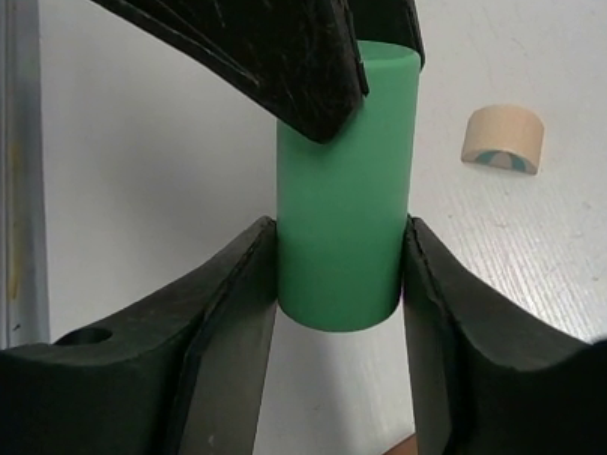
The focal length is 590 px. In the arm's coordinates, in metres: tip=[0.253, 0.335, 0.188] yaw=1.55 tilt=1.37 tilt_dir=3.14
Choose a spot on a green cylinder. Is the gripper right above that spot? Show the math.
Green cylinder: at (341, 192)
Going straight down, the gripper lands at: (340, 232)
Gap right in the image: about 0.003 m
Gap up in the image: about -0.003 m
Image right, in the arm's axes = (cos(yaw), sin(yaw)) = (cos(1.55), sin(1.55)) = (0.021, 1.000)
Image up, in the arm's axes = (-sin(yaw), cos(yaw)) = (-1.000, 0.021)
Move = gap right * image right + gap up * image up = 0.003 * (0.021, 1.000) + (-0.003) * (-1.000, 0.021) = (0.003, 0.003) m
Target = tip + move = (0.253, 0.335) + (0.003, 0.003) = (0.256, 0.338) m
Distance to move = sqrt(0.003^2 + 0.003^2) = 0.004 m
Lined up (within 0.02 m)? 0.004 < 0.02, so yes
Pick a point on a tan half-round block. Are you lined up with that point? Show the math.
Tan half-round block: at (502, 141)
Going straight down, the gripper lands at: (340, 232)
Gap right in the image: about 0.070 m
Gap up in the image: about 0.108 m
Image right, in the arm's axes = (cos(yaw), sin(yaw)) = (cos(1.55), sin(1.55)) = (0.021, 1.000)
Image up, in the arm's axes = (-sin(yaw), cos(yaw)) = (-1.000, 0.021)
Move = gap right * image right + gap up * image up = 0.070 * (0.021, 1.000) + 0.108 * (-1.000, 0.021) = (-0.107, 0.072) m
Target = tip + move = (0.253, 0.335) + (-0.107, 0.072) = (0.146, 0.407) m
Distance to move = sqrt((-0.107)^2 + 0.072^2) = 0.129 m
Lined up (within 0.02 m)? 0.129 >= 0.02, so no
